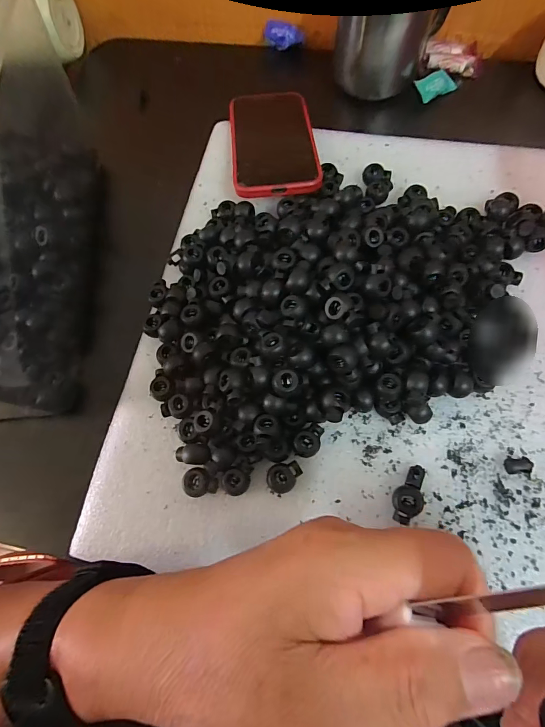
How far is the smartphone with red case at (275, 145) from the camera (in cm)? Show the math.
Endpoints: (275, 93), (275, 197)
Real span ≈ 8.9 cm
Span in pixels = 197 − 93 = 104 px
Focal length ≈ 380 px
Depth = focal length × real span ÷ span in pixels = 380 × 8.9 ÷ 104 = 32.5 cm
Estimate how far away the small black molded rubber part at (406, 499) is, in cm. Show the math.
Endpoints: (410, 467), (408, 524)
Real span ≈ 3.5 cm
Span in pixels = √((410 − 408)² + (524 − 467)²) = 57 px
Depth = focal length × real span ÷ span in pixels = 380 × 3.5 ÷ 57 = 23.3 cm
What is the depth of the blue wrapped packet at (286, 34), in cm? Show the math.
Endpoints: (263, 35), (304, 36)
Real span ≈ 4.2 cm
Span in pixels = √((304 − 263)² + (36 − 35)²) = 41 px
Depth = focal length × real span ÷ span in pixels = 380 × 4.2 ÷ 41 = 38.9 cm
